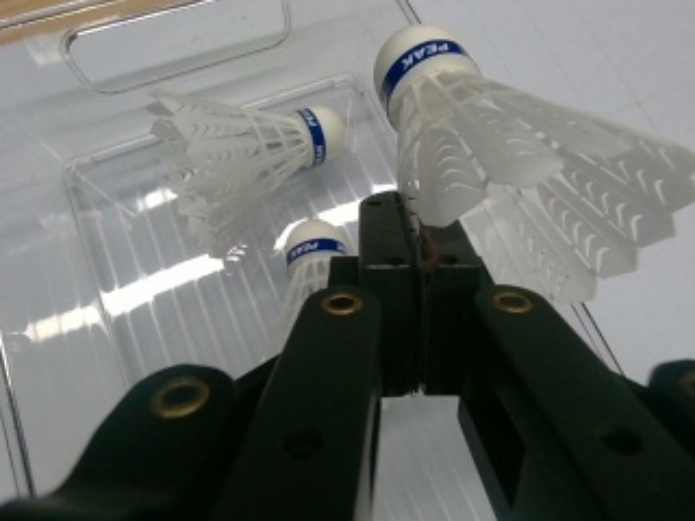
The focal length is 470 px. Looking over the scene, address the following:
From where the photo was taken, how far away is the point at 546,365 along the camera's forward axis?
0.206 feet

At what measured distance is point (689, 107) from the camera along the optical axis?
0.250 m

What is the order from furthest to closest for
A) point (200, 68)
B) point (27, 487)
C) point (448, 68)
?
point (200, 68) > point (27, 487) > point (448, 68)

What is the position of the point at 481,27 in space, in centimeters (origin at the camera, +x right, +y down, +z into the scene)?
(7.5, -13.2, 26.1)

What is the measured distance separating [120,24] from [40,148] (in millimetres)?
80

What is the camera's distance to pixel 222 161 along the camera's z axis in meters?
0.171

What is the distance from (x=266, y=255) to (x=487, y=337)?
0.524 feet

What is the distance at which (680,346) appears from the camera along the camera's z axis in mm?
211

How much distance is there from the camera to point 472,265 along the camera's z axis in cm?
8.7

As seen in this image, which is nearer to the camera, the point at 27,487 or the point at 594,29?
the point at 27,487

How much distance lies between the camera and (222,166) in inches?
6.76

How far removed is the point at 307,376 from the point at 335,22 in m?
0.244

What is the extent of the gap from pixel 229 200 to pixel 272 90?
95mm

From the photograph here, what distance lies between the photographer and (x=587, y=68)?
0.837ft

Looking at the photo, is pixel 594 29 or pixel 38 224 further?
pixel 594 29

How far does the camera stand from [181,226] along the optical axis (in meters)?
0.223

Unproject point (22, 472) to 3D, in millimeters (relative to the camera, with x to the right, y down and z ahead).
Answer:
(-127, 83, 191)

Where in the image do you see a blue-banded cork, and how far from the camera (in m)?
(426,61), 0.099 m
